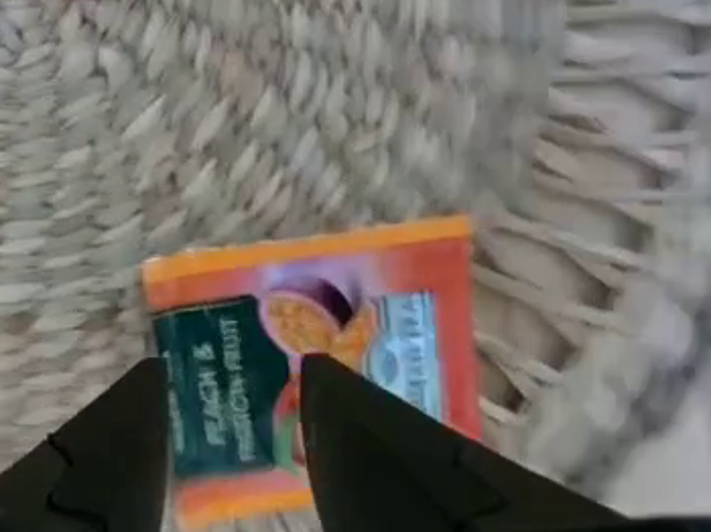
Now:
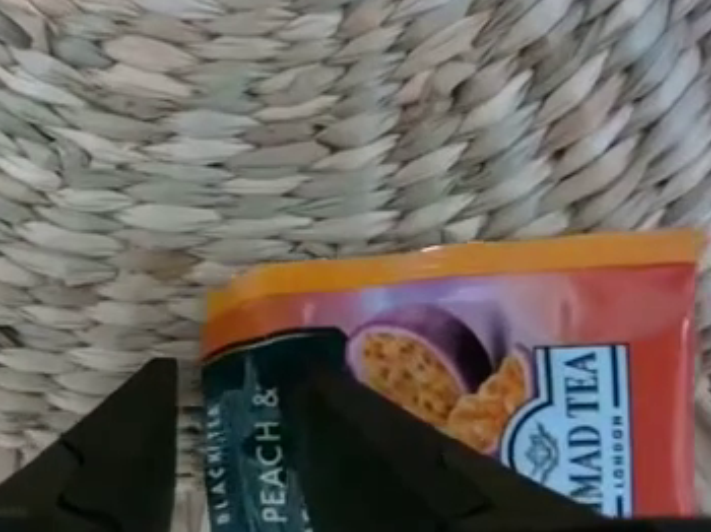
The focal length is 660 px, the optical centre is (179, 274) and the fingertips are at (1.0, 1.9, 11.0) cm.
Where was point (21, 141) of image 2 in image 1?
out of view
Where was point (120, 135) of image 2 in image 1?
out of view
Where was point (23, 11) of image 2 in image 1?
out of view
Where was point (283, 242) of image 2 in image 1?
[89, 295]
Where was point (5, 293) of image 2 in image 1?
out of view
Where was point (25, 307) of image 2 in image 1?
out of view
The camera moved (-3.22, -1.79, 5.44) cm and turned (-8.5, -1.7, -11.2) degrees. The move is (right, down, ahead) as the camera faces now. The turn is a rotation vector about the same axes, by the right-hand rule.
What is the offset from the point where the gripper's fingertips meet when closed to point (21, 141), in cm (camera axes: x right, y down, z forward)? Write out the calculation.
Match in image 1: out of view, so can't triangulate
Estimated depth ≈ 10.2 cm
Right of the camera = (x - centre x) * depth / focal length = (21 - 179) * 10.2 / 660 = -2.4 cm
Down from the camera = (y - centre y) * depth / focal length = (141 - 274) * 10.2 / 660 = -2.1 cm
From the fingertips = (right, down, depth) - fingertips = (-2.4, -2.1, 10.2) - (1.0, 1.9, 11.0) = (-3.4, -4.0, -0.8) cm
If I closed now, would that point be between the fingertips? no
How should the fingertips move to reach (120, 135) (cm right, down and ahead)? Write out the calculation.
Match in image 1: out of view, so can't triangulate
Estimated depth ≈ 10.2 cm
Right of the camera = (x - centre x) * depth / focal length = (120 - 179) * 10.2 / 660 = -0.9 cm
Down from the camera = (y - centre y) * depth / focal length = (135 - 274) * 10.2 / 660 = -2.1 cm
From the fingertips = (right, down, depth) - fingertips = (-0.9, -2.1, 10.2) - (1.0, 1.9, 11.0) = (-1.9, -4.0, -0.8) cm
If I closed now, would that point be between the fingertips? no
